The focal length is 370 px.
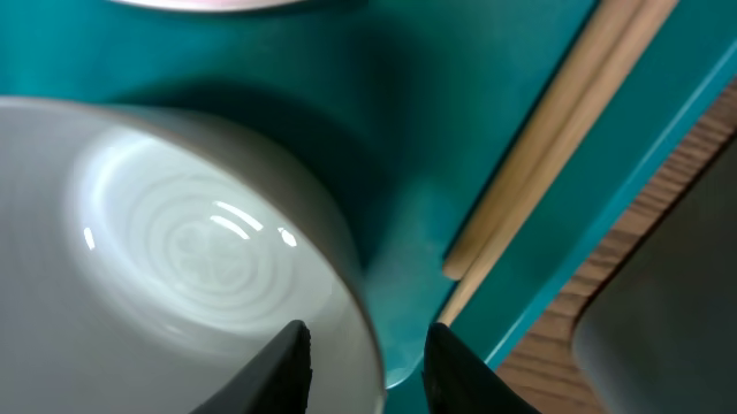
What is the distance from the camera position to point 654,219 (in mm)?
112

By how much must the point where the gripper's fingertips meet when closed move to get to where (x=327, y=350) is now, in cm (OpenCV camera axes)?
(-1.3, 1.5, 3.4)

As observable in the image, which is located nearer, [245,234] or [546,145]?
[546,145]

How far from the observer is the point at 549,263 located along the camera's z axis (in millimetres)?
110

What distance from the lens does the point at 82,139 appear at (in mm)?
110

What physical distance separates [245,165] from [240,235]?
0.038 m

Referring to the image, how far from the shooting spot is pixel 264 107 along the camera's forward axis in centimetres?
10.5

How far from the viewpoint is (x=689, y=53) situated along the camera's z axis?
86mm

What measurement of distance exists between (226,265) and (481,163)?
9.0 centimetres

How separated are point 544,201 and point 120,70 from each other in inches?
4.95

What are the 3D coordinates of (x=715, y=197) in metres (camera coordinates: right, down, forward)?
(0.096, -0.002, 0.101)

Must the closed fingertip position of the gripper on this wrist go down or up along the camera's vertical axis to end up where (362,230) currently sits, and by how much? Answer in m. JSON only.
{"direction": "up", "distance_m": 0.027}

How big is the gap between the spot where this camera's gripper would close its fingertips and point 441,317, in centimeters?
4.3

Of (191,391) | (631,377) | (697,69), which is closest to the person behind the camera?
(697,69)

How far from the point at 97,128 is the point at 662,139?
5.89 inches

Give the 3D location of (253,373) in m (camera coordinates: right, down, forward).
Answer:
(-0.020, 0.030, 0.067)

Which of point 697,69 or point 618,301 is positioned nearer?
point 697,69

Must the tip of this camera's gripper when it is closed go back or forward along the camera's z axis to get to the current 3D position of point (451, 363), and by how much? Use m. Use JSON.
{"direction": "back", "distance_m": 0.024}

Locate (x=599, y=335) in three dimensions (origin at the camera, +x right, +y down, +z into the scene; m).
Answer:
(0.078, 0.043, 0.124)

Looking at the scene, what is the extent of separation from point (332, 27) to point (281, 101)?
0.024 m

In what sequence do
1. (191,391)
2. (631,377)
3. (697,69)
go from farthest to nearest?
(191,391), (631,377), (697,69)

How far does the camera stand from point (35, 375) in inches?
4.59

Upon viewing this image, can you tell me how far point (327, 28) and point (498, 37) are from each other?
43mm

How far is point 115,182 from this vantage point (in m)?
0.117

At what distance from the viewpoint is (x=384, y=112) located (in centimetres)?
10.3

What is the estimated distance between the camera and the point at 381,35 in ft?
0.310

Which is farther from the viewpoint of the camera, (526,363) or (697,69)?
(526,363)
